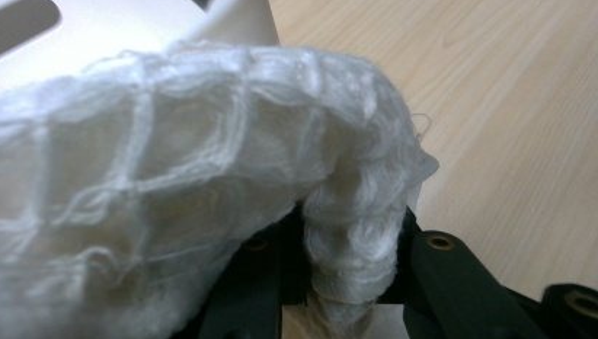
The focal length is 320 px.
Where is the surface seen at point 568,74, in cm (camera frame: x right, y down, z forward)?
(19.2, -6.8, 22.1)

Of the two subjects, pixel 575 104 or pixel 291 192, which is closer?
pixel 291 192

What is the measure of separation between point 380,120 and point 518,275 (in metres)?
0.149

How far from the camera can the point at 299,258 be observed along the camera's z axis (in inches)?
3.10

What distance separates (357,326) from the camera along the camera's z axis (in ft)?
0.250

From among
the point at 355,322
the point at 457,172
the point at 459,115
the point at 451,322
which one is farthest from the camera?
the point at 459,115

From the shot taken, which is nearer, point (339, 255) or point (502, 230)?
point (339, 255)

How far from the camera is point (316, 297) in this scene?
0.253 feet

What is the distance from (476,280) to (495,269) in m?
0.124

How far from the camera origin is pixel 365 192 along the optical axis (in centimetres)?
6.5

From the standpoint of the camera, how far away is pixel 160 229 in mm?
54

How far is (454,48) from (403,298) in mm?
251

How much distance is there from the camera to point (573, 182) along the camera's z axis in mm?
177

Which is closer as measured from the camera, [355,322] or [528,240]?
[355,322]

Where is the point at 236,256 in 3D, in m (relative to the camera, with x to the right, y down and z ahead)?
(-0.014, 0.019, 0.069)

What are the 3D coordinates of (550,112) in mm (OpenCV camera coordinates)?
(168, -38, 207)

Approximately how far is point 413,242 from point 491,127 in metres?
0.175

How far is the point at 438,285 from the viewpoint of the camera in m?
0.060

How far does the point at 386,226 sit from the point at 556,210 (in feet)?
0.522

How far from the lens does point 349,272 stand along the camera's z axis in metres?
0.070

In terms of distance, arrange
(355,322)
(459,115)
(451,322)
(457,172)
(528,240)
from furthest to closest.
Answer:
(459,115) → (457,172) → (528,240) → (355,322) → (451,322)

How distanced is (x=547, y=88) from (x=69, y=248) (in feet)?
0.917

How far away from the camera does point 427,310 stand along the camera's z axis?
0.204ft
